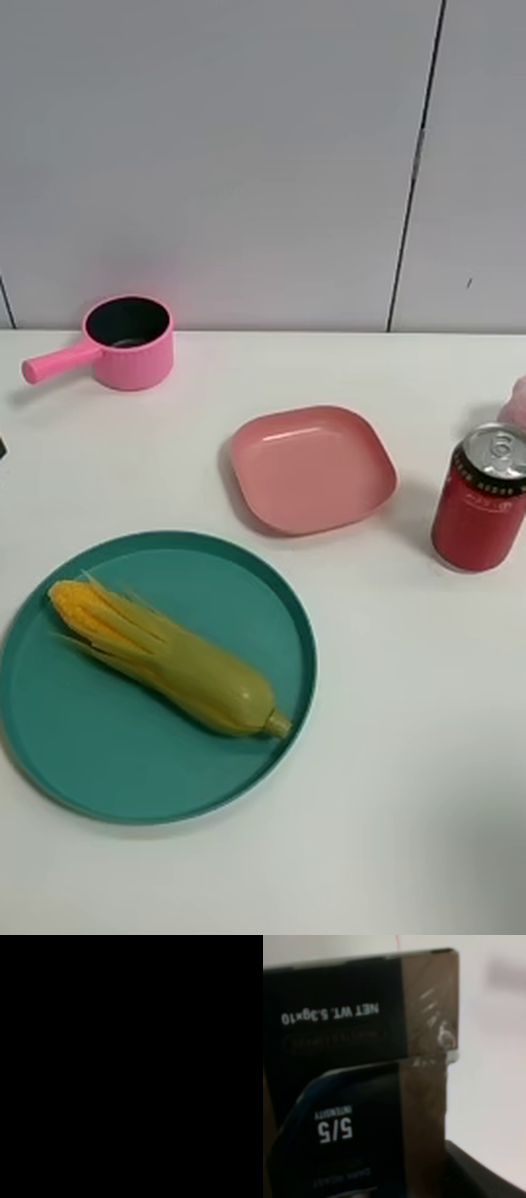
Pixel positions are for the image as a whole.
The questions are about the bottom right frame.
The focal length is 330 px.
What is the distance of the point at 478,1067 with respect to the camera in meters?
0.241

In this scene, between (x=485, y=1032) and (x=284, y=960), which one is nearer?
(x=284, y=960)

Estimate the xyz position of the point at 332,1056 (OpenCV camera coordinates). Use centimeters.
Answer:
(-1.4, -0.2, 7.7)

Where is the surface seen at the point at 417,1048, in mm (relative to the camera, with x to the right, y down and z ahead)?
(6, -5, 82)

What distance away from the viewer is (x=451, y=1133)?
0.248 metres

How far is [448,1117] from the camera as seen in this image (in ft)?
0.801

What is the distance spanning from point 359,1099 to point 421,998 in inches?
1.12

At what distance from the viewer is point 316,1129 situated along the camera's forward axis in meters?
0.082

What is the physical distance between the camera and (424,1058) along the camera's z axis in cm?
8.3

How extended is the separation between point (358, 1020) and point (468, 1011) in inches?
6.47

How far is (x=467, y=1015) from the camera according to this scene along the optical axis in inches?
8.99

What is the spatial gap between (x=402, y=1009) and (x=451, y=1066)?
0.162 m

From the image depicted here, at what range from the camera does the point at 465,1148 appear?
0.255 meters

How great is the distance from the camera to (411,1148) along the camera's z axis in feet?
0.297

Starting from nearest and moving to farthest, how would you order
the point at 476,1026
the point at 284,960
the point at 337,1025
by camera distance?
1. the point at 337,1025
2. the point at 284,960
3. the point at 476,1026

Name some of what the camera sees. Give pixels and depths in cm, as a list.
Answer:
- carton (341,1033): 7.6 cm

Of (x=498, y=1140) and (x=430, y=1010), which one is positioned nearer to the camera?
(x=430, y=1010)

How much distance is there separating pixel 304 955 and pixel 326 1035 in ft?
0.427
